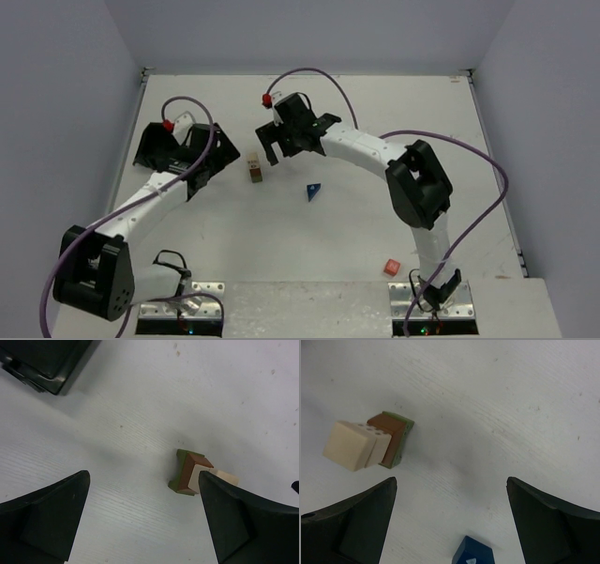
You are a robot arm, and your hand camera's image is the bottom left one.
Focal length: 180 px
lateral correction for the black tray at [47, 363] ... left
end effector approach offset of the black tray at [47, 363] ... 6.8 cm
